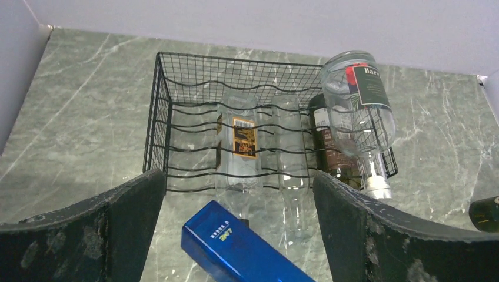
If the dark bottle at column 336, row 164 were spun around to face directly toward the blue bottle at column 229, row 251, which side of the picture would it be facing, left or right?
Left
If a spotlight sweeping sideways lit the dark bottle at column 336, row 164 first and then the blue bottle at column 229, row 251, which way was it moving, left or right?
Left
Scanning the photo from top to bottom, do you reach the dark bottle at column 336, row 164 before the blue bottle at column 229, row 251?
Yes
